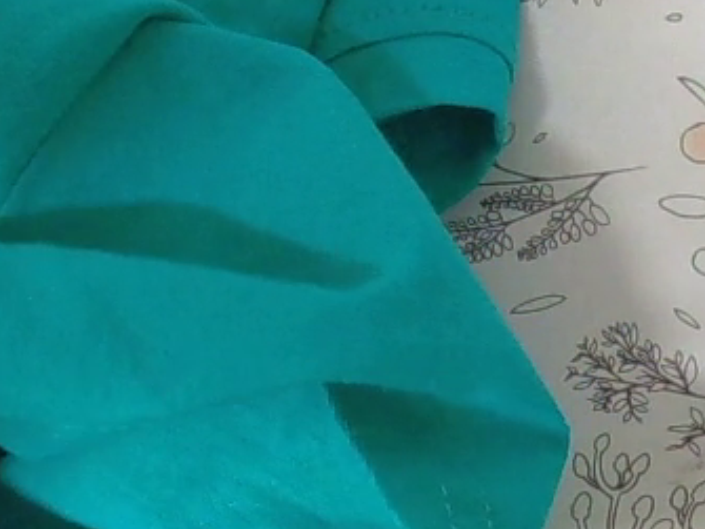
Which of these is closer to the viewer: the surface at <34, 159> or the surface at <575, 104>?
surface at <34, 159>
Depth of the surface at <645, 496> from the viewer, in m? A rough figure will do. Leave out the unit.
0.14
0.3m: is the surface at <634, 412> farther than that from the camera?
no
